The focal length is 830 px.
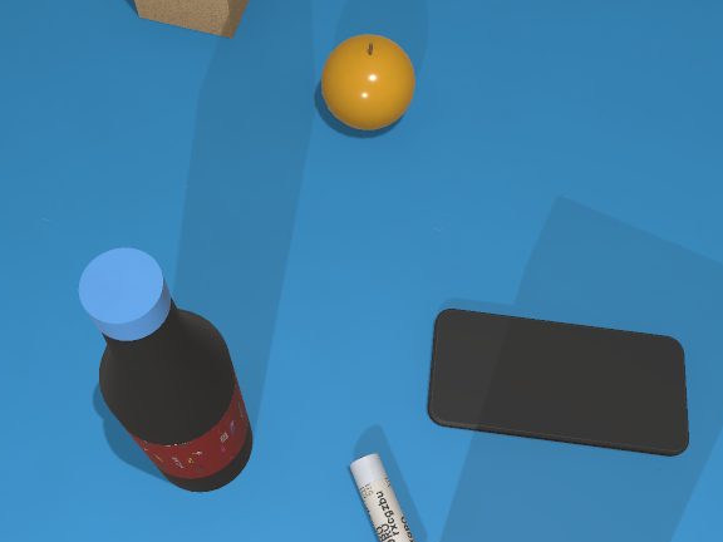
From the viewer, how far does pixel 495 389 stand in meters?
0.519

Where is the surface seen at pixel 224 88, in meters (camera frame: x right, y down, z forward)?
(-0.103, -0.137, 0.620)

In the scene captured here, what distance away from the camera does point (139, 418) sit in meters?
0.362

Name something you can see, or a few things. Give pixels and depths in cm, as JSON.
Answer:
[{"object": "bottle", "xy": [166, 373], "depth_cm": 34.2}, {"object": "battery", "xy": [384, 510], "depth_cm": 47.5}, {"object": "phone", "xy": [559, 382], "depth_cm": 52.3}]

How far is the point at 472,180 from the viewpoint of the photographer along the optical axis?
1.951ft

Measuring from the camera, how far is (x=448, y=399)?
515 millimetres

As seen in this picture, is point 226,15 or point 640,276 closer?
point 640,276

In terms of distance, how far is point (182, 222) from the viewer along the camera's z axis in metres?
0.570

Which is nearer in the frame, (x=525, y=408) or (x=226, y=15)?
(x=525, y=408)

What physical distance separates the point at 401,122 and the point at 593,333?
206 mm

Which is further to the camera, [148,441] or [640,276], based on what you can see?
[640,276]

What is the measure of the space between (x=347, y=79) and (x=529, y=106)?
15.0 centimetres

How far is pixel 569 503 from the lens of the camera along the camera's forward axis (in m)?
0.499

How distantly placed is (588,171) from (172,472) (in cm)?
35.7

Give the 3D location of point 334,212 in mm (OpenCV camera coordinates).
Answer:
(-19, -41, 578)

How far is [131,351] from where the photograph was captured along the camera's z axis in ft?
1.042

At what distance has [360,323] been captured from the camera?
1.783 ft

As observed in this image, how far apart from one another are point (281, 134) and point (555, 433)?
28.2cm
